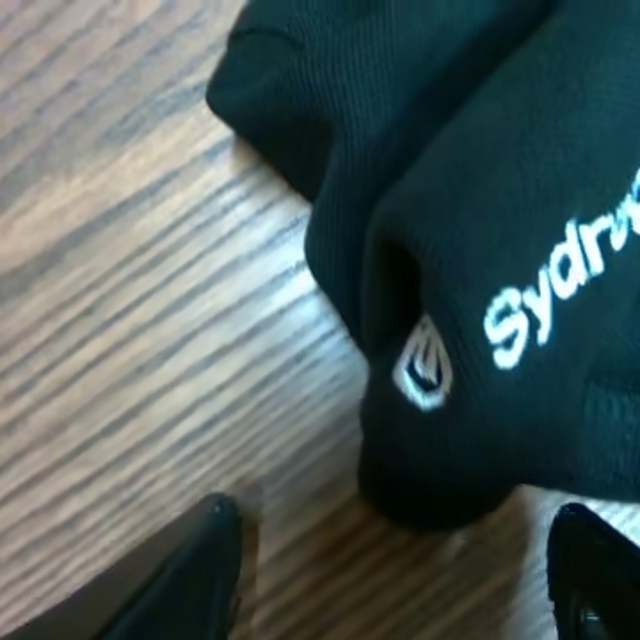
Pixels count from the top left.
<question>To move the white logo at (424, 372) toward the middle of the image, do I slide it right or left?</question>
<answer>Left</answer>
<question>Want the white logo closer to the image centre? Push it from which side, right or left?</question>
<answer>Right</answer>
